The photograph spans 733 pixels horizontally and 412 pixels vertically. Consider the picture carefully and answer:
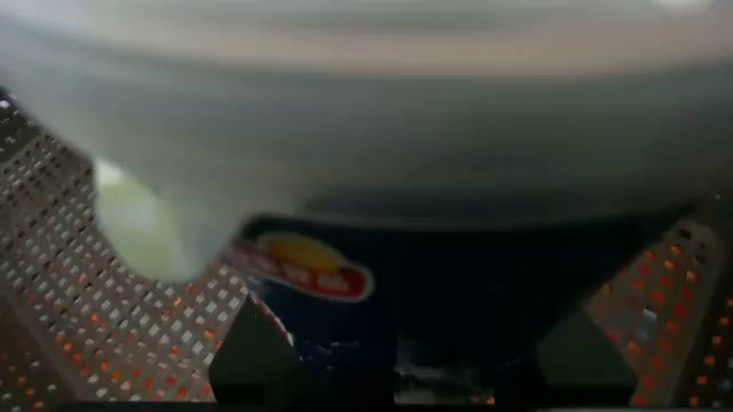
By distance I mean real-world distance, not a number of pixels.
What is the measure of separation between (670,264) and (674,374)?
57 mm

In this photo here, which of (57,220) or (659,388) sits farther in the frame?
(57,220)

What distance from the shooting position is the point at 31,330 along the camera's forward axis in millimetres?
239

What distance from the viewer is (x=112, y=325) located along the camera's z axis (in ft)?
0.769

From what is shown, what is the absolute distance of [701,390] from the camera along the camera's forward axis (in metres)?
0.181

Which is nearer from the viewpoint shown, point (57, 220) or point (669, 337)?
point (669, 337)

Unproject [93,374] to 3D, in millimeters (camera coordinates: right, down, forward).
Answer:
(-164, 99, 224)

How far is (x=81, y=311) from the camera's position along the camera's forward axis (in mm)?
242

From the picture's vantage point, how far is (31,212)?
0.280 meters

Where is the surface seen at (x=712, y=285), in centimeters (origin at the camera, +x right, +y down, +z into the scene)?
(18.3, 3.9, 19.6)

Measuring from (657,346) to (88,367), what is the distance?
12.69 inches

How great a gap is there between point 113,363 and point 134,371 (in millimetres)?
16

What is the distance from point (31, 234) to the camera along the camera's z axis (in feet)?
0.890

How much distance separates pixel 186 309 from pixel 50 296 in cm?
10.1

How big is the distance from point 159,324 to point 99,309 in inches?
1.83

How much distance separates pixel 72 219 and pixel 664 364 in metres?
0.383

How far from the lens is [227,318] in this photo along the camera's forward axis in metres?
0.224

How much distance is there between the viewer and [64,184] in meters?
0.287

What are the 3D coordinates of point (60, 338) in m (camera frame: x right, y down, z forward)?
(-0.194, 0.081, 0.237)

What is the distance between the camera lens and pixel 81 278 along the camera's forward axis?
25.2 cm

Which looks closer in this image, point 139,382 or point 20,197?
point 139,382
